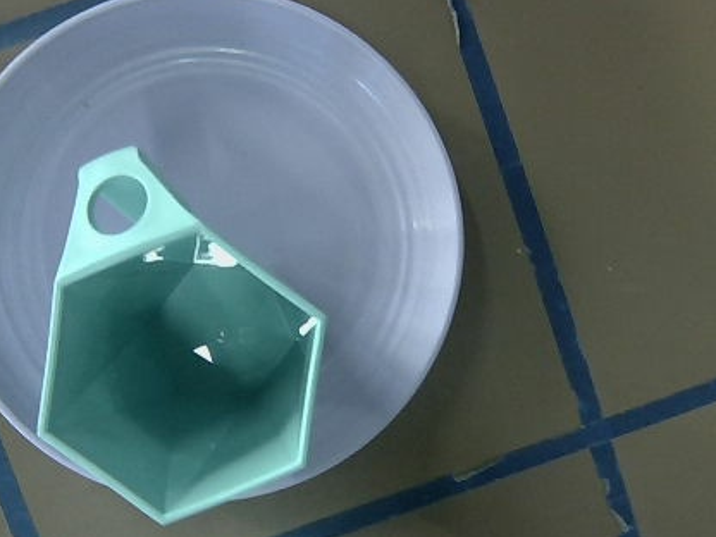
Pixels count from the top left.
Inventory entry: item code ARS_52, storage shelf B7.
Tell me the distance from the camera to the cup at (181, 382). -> 32.5 centimetres
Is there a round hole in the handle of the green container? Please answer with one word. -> Yes
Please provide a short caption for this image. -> Green hexagonal cup on a lavender plate
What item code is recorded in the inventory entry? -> The recorded item code is ARS_52.
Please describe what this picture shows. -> A mint-green hexagonal container with a ring-shaped handle rests on a round, pale purple plate, which sits on a brownish surface marked with strips of blue tape.
